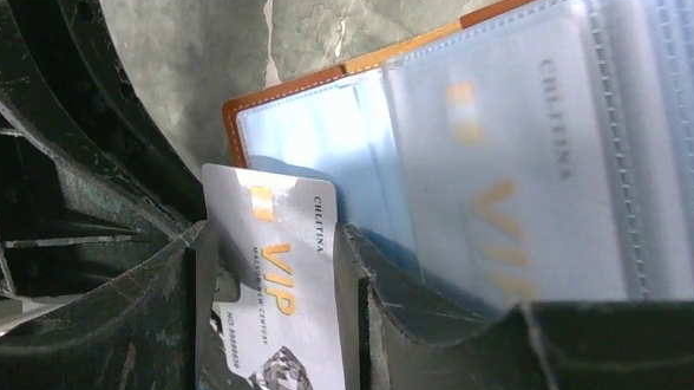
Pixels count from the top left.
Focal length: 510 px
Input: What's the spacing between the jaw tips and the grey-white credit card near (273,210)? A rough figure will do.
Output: 2 centimeters
